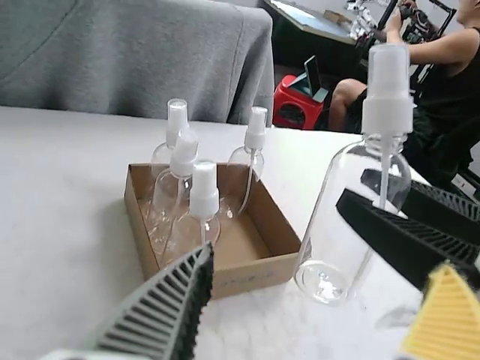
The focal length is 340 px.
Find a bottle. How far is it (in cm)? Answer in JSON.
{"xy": [334, 256], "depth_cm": 17.3}
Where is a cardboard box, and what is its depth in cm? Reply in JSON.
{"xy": [257, 249], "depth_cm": 40.8}
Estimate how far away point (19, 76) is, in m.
0.466
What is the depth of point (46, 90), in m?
0.489
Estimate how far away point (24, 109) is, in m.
0.486
